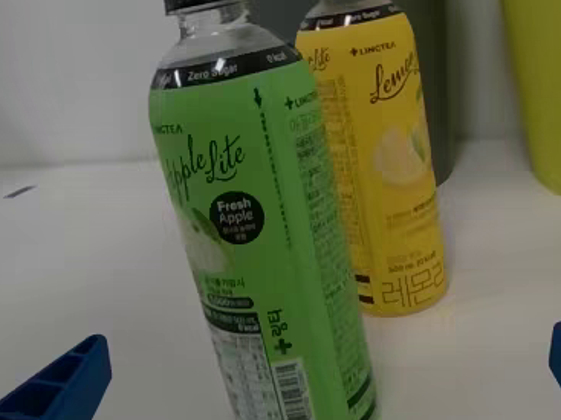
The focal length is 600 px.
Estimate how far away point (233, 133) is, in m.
0.196
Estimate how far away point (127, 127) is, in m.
0.775
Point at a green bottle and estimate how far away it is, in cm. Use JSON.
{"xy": [262, 219], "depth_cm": 20.6}
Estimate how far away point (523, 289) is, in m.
0.341
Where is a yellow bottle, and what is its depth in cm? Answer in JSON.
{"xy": [373, 156], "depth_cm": 30.6}
